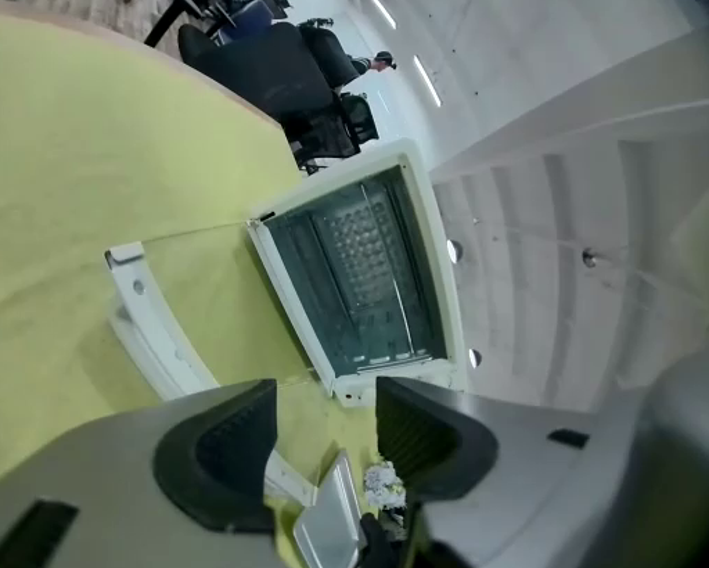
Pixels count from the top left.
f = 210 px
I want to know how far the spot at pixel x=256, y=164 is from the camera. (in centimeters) about 36.9 centimeters
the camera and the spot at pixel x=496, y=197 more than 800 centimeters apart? no
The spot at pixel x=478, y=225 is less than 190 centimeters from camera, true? no
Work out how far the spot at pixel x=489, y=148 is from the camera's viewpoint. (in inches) about 65.1 inches
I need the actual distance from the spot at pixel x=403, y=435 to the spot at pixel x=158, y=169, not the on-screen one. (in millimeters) about 309 millimeters
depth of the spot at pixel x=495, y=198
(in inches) about 144.5 inches
